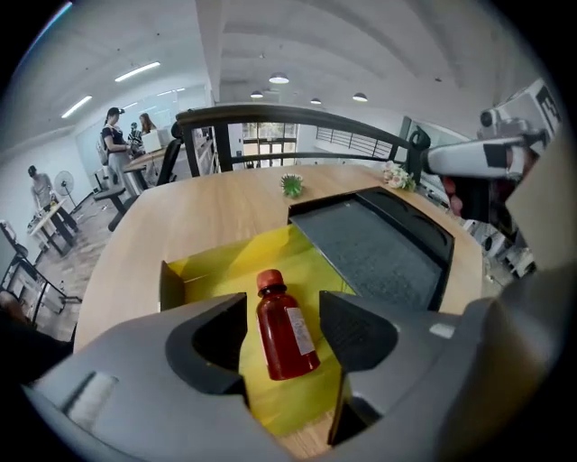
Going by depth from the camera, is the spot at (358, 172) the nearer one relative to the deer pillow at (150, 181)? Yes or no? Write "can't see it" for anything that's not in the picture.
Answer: can't see it
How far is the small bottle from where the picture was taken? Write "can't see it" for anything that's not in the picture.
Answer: 3.8 in
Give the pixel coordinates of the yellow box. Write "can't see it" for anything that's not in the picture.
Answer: (216, 267)
